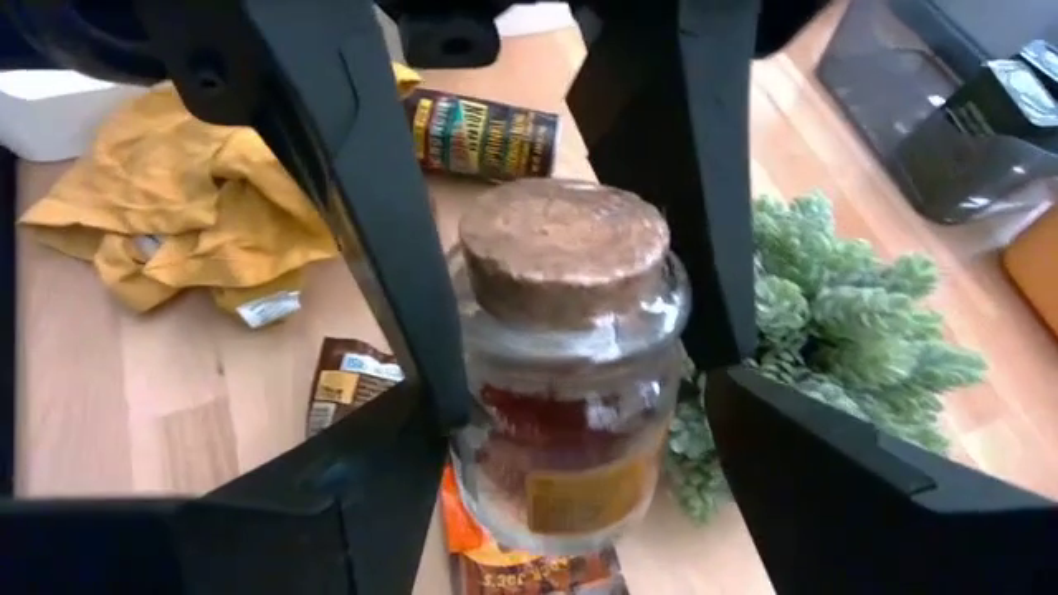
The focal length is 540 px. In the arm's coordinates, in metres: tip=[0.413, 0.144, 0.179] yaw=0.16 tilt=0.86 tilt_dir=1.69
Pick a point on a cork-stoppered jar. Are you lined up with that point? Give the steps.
Cork-stoppered jar: at (567, 273)
Spot straight below the gripper: (577, 390)
Offset right in the image ≈ -0.008 m
Offset up in the image ≈ 0.000 m
Image right, in the arm's axes = (cos(yaw), sin(yaw)) = (cos(0.16), sin(0.16)) = (0.987, 0.159)
Image up, in the arm's axes = (-sin(yaw), cos(yaw)) = (-0.159, 0.987)
Move = offset right × image right + offset up × image up = -0.008 × (0.987, 0.159) + 0.000 × (-0.159, 0.987) = (-0.008, -0.001) m
Target = tip + move = (0.413, 0.144) + (-0.008, -0.001) = (0.405, 0.143) m
Distance to move = √((-0.008)² + (-0.001)²) = 0.008 m
Lined up (within 0.02 m)? 0.008 < 0.02, so yes
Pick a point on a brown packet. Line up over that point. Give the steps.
Brown packet: at (357, 371)
Spot straight below the gripper: (577, 390)
Offset right in the image ≈ -0.086 m
Offset up in the image ≈ 0.059 m
Image right, in the arm's axes = (cos(yaw), sin(yaw)) = (cos(0.16), sin(0.16)) = (0.987, 0.159)
Image up, in the arm's axes = (-sin(yaw), cos(yaw)) = (-0.159, 0.987)
Move = offset right × image right + offset up × image up = -0.086 × (0.987, 0.159) + 0.059 × (-0.159, 0.987) = (-0.094, 0.045) m
Target = tip + move = (0.413, 0.144) + (-0.094, 0.045) = (0.319, 0.189) m
Distance to move = √((-0.094)² + 0.045²) = 0.104 m
Already lined up (within 0.02 m)? 0.104 ≥ 0.02, so no
